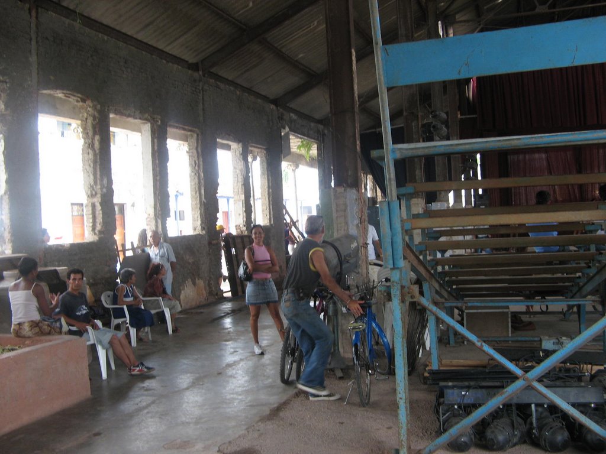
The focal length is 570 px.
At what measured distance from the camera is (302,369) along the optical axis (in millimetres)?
5695

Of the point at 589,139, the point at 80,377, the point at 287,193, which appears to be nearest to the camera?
the point at 589,139

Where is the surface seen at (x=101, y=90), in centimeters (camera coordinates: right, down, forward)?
(-321, -218, 912)

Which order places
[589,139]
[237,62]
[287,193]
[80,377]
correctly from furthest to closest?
1. [287,193]
2. [237,62]
3. [80,377]
4. [589,139]

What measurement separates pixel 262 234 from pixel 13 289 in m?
2.82

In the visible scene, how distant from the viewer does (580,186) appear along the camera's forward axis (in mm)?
18141

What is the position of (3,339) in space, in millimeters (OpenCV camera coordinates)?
(-2868, 1073, 5473)

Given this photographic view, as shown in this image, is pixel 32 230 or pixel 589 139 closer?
pixel 589 139

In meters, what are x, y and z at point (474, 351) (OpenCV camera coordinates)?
(1.97, 1.43, 6.57)

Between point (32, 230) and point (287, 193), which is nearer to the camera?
point (32, 230)

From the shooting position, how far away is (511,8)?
19281mm

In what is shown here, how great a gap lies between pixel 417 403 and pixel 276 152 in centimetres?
1185

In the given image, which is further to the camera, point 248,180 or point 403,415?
point 248,180

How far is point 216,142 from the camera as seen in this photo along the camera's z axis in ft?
41.4

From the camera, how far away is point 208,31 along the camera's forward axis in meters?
11.0

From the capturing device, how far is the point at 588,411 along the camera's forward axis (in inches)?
154

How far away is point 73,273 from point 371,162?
61.6 ft

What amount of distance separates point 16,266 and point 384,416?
480cm

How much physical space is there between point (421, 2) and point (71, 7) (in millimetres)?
9687

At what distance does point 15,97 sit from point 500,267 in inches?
249

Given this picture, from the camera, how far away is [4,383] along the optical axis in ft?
15.0

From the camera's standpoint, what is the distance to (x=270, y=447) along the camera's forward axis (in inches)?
161

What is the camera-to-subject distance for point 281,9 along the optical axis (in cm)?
1161
